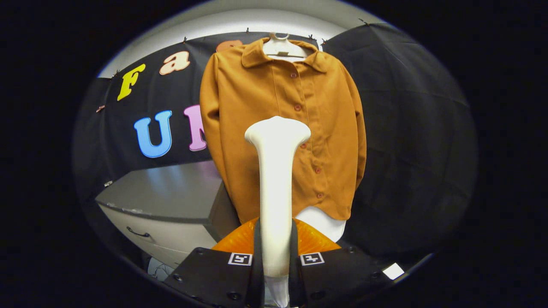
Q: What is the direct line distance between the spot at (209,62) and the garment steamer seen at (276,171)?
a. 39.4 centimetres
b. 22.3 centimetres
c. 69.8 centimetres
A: a
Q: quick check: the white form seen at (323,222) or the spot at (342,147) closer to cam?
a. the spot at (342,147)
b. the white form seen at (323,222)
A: a
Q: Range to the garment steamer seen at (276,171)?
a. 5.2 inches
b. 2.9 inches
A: a
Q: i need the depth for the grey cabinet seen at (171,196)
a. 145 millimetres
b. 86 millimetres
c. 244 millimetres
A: c
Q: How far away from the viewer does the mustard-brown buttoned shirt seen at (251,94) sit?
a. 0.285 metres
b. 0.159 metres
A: a
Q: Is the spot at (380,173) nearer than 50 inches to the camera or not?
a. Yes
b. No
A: a
